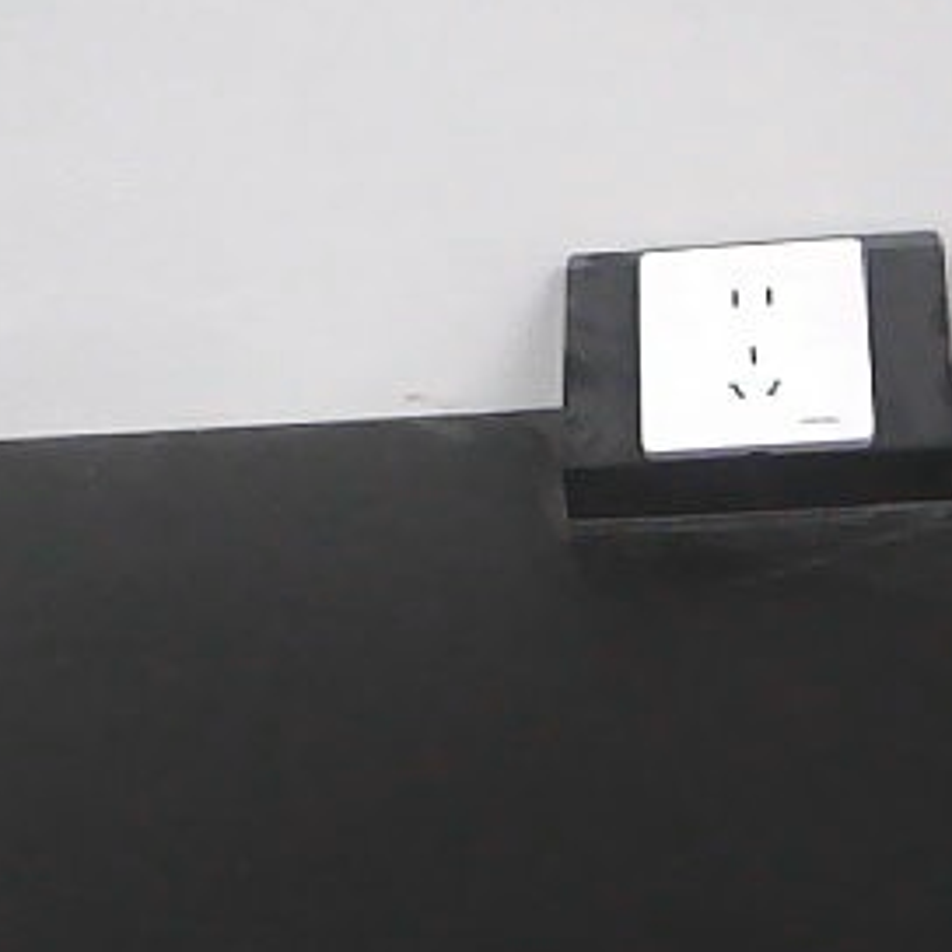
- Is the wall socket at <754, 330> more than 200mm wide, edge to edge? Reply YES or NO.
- NO.
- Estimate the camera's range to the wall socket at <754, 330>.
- Around 0.655m.
